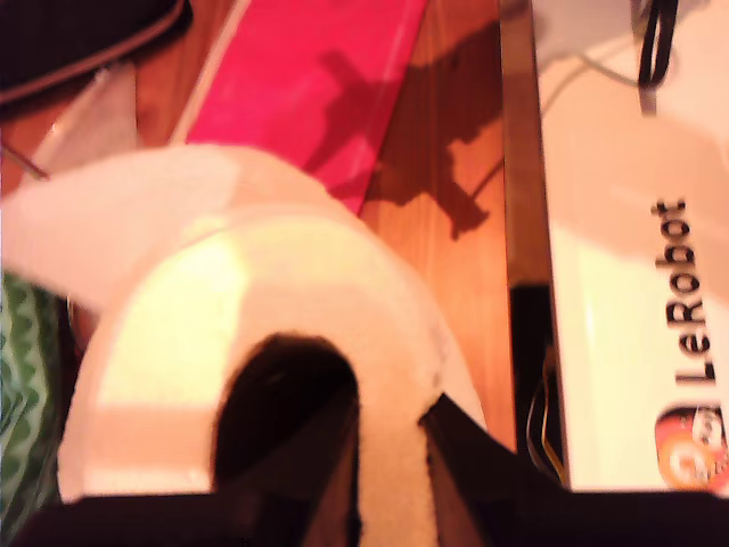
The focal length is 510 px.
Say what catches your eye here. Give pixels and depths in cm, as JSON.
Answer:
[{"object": "pink sheet", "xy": [313, 80], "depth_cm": 41.3}]

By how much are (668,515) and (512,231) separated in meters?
0.301

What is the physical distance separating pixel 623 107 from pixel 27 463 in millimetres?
442

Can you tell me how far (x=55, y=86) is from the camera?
1.485ft

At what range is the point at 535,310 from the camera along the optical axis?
0.323 m

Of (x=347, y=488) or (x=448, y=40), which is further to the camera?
(x=448, y=40)

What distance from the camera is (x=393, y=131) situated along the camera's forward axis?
1.265 ft

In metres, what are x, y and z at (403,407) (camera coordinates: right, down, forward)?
(0.007, 0.027, 0.108)

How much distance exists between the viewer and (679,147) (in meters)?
0.345

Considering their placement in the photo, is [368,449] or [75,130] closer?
[368,449]

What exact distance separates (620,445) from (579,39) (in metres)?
0.289

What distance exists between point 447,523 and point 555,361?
0.231 m

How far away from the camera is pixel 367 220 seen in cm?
36.3

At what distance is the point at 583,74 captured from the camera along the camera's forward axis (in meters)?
0.376

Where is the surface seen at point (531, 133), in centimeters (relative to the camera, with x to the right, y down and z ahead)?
(11.3, -10.3, 36.7)

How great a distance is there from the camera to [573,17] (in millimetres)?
393

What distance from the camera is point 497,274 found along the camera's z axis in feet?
1.099

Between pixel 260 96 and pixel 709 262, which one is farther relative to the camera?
pixel 260 96
